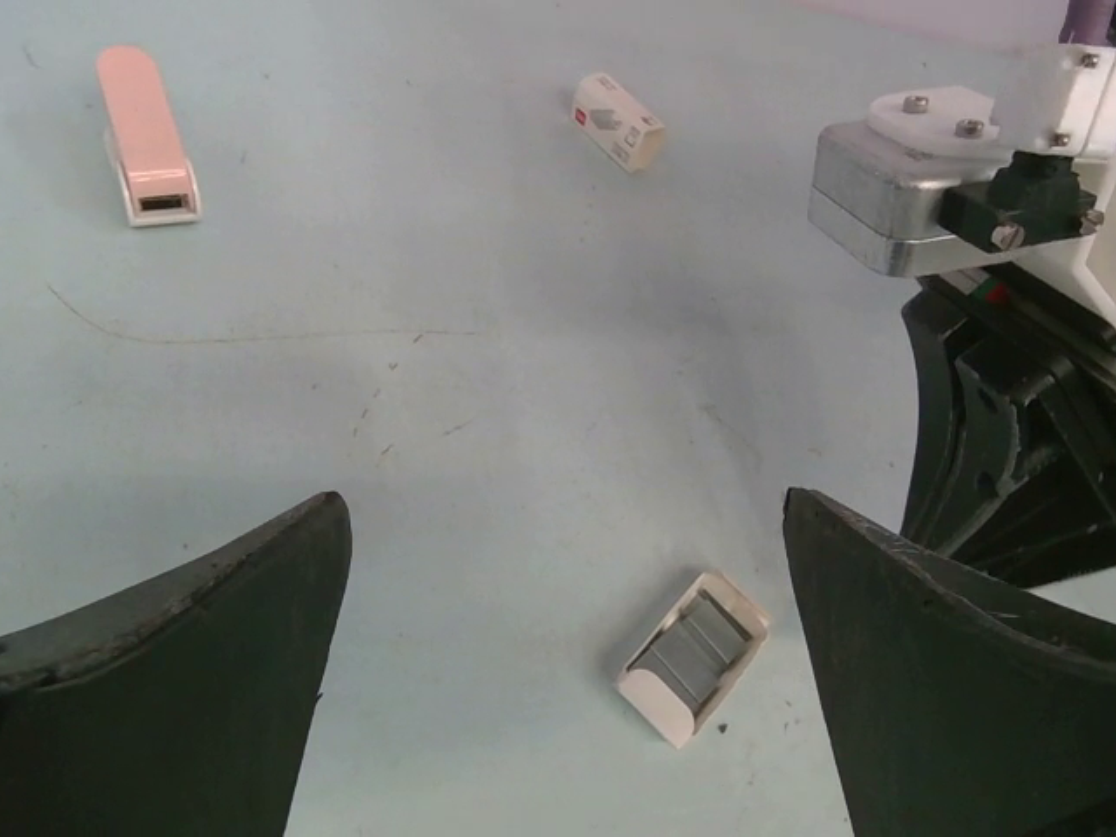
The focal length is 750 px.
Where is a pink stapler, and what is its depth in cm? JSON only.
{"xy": [152, 164], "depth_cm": 29.0}
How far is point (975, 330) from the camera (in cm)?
19.9
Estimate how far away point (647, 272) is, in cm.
39.4
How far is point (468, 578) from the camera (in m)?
0.269
